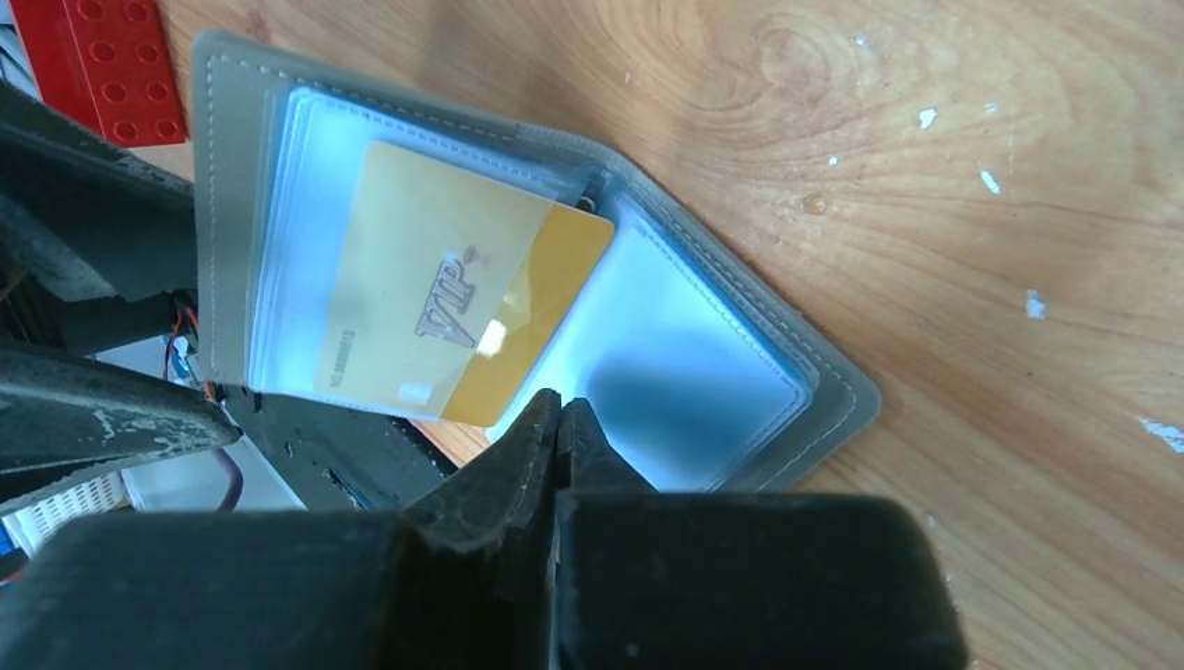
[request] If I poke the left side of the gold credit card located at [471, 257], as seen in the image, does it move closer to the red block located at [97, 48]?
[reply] no
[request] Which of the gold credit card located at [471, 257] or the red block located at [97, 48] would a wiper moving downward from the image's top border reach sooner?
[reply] the red block
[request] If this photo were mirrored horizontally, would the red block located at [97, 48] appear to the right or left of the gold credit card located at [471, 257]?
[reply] right
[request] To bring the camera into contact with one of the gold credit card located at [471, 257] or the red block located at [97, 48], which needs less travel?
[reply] the gold credit card
